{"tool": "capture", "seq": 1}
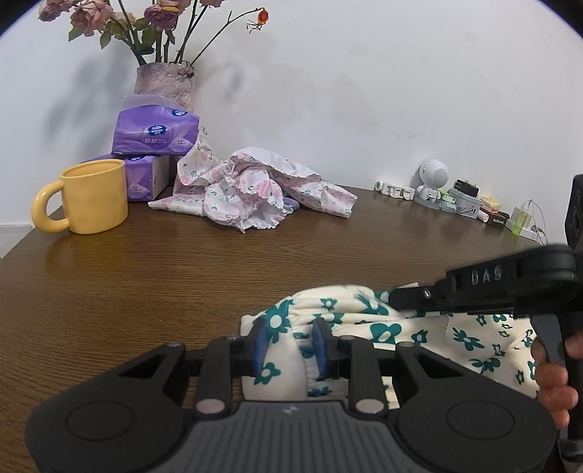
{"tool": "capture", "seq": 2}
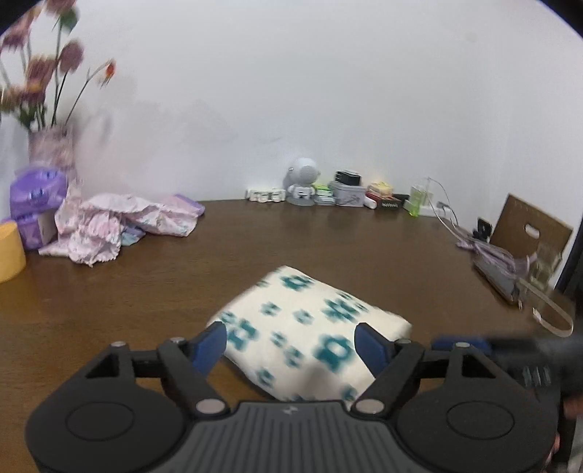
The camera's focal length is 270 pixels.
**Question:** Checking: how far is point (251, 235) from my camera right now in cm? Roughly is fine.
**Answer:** I'd estimate 53 centimeters.

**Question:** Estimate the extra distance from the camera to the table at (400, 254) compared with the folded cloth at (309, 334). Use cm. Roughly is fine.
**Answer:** 33 centimeters, approximately.

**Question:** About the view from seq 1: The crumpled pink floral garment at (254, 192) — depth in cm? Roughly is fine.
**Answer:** That's 34 centimeters.

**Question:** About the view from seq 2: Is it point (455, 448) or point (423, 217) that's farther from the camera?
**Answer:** Looks like point (423, 217).

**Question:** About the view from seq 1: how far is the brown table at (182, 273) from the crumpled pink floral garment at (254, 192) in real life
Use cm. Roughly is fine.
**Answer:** Close to 15 centimeters.

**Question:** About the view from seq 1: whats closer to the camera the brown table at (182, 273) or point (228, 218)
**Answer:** That would be the brown table at (182, 273).

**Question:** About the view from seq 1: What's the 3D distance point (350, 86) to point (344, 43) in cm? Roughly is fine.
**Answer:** approx 12 centimeters

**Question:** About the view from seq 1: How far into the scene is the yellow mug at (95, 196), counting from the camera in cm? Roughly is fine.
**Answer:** About 25 centimeters.

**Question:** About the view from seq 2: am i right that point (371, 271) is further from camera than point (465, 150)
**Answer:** No.

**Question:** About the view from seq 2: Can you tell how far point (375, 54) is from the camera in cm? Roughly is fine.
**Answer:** About 65 centimeters from the camera.

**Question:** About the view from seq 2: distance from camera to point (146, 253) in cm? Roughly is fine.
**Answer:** 42 centimeters from the camera.

